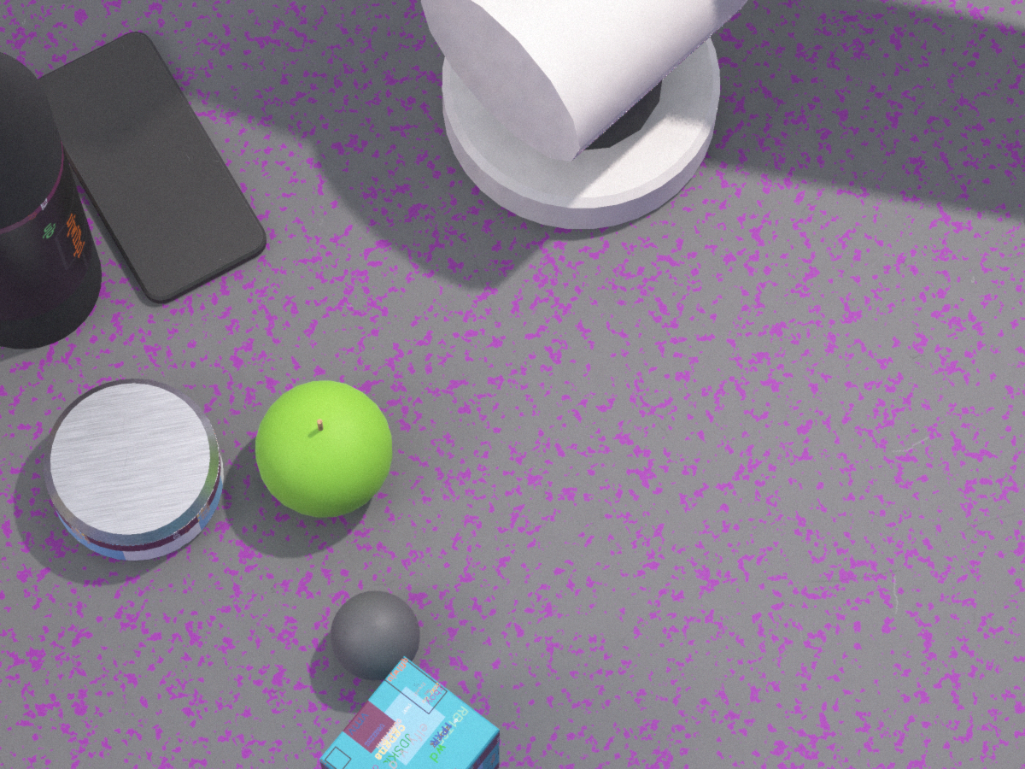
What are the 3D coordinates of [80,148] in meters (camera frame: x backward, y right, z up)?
(-1.520, -0.221, 0.121)

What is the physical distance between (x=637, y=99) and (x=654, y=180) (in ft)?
0.26

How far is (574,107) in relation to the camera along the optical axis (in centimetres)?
137.5

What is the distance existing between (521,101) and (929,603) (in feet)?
1.03

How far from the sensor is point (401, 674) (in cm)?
135.3

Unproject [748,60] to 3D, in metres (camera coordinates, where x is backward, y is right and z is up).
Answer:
(-1.549, 0.123, 0.169)

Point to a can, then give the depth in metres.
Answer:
(133, 469), 1.434 metres

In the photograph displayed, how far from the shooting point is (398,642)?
1403 mm

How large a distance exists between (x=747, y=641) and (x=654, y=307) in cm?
17.9

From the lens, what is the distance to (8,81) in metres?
1.30

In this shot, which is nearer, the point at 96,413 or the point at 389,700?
the point at 389,700

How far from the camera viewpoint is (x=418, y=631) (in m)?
1.42

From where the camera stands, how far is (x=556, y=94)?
1.37 meters

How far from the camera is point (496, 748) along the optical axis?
1375mm

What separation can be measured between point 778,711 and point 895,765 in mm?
61

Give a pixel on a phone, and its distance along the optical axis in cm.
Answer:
[151,168], 151.7 cm

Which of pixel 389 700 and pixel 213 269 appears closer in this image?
pixel 389 700

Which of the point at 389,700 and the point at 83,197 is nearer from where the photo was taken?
the point at 389,700

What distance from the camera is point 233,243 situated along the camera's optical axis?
59.18 inches
